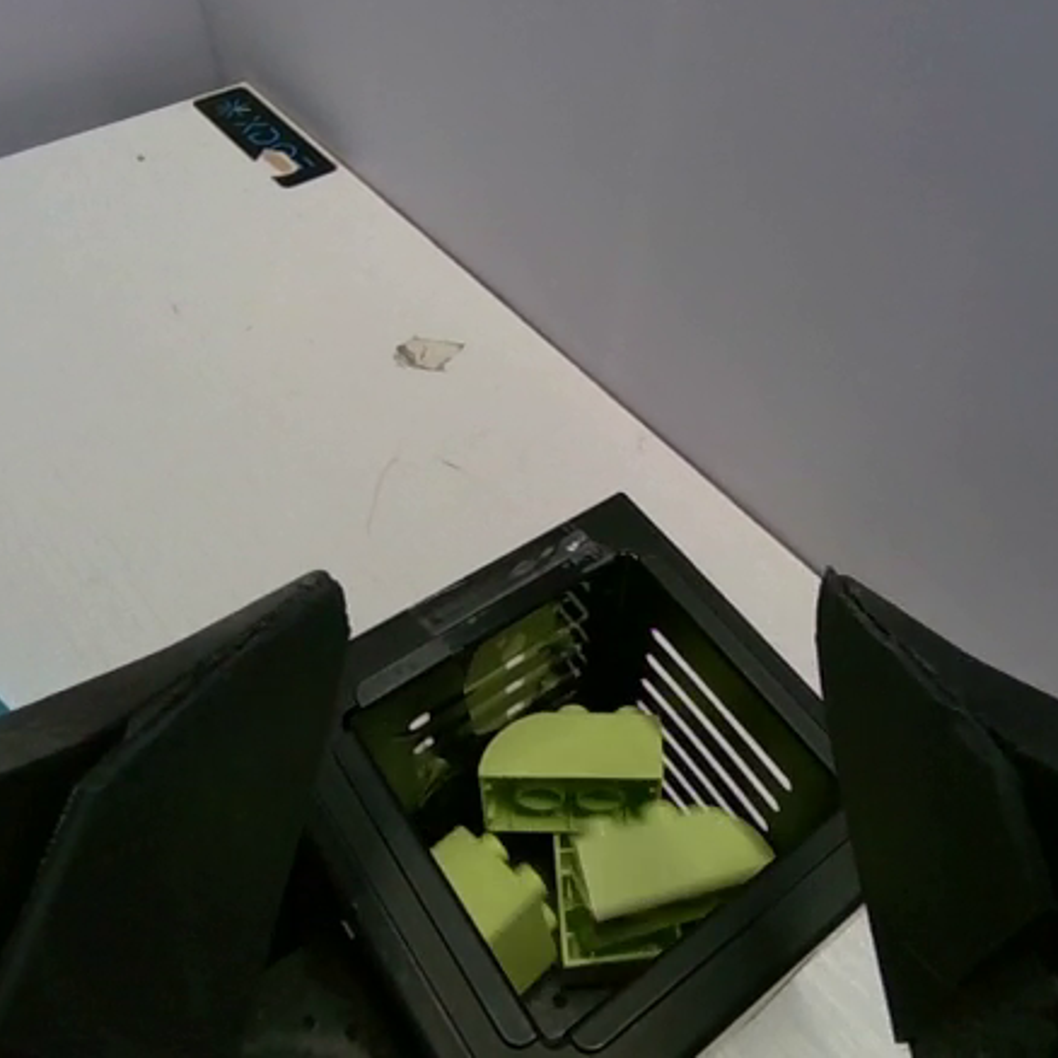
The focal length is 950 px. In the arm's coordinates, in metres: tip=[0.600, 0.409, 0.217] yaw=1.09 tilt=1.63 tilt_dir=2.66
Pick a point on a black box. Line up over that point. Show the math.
Black box: pixel (595, 617)
Going straight down, the gripper lands at: (545, 888)
Error right in the picture ≈ 0.007 m
Error up in the picture ≈ 0.049 m
Picture right, in the arm's axes = (cos(yaw), sin(yaw)) = (cos(1.09), sin(1.09)) = (0.462, 0.887)
Picture up, in the arm's axes = (-sin(yaw), cos(yaw)) = (-0.887, 0.462)
Move = error right × picture right + error up × picture up = 0.007 × (0.462, 0.887) + 0.049 × (-0.887, 0.462) = (-0.040, 0.029) m
Goal = tip + move = (0.600, 0.409) + (-0.040, 0.029) = (0.560, 0.438) m
Distance to move = √((-0.040)² + 0.029²) = 0.049 m
Lined up to begin with (within 0.02 m)? 0.049 ≥ 0.02, so no
